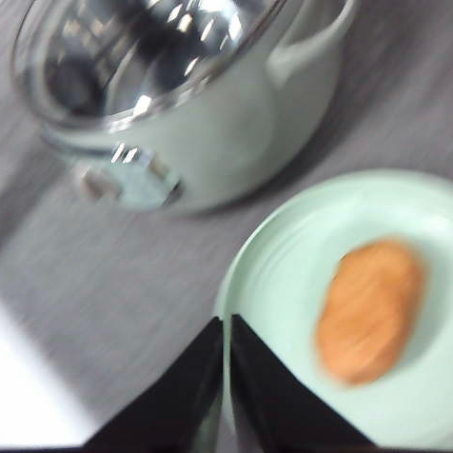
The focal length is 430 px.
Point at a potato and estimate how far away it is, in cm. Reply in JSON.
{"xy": [369, 308], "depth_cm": 24.6}
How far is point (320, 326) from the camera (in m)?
0.254
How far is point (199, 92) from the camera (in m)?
0.265
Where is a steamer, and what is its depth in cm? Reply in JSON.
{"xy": [169, 105], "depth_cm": 26.6}
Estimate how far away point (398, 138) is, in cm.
35.3
